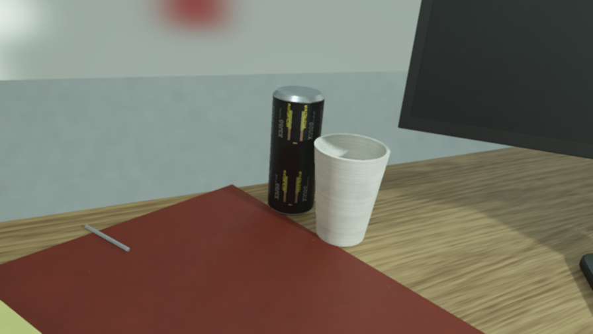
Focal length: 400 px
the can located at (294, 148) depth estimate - 40 cm
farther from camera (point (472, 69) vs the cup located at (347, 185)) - The cup located at (347, 185)
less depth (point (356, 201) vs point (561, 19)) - Point (561, 19)
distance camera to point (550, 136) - 30 cm
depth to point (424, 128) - 32 cm
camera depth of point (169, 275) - 34 cm
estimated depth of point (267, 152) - 271 cm
